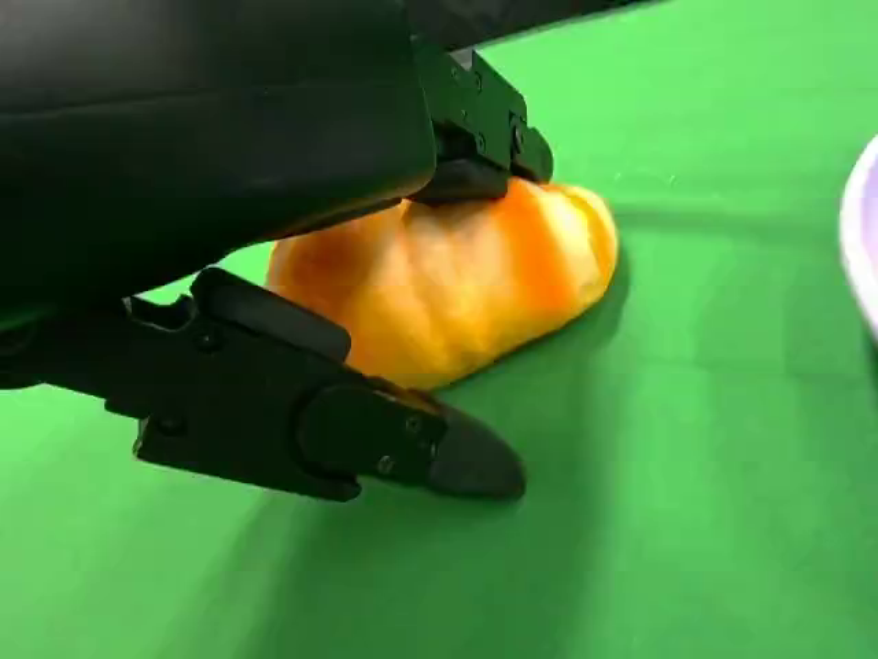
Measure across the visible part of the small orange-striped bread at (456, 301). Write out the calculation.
Actual span ≈ 4.4 cm
Opposite edges: (425, 206), (478, 369)
Span in pixels = √((478 - 425)² + (369 - 206)²) = 171 px
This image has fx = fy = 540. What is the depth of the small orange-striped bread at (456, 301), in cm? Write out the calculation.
Distance = focal length · actual span / span in pixels = 540 · 4.4 / 171 = 13.9 cm
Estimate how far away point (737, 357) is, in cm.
12.0
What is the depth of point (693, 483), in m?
0.10
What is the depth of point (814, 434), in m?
0.10
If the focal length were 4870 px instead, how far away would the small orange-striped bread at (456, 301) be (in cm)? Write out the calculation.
Distance = focal length · actual span / span in pixels = 4870 · 4.4 / 171 = 125.3 cm
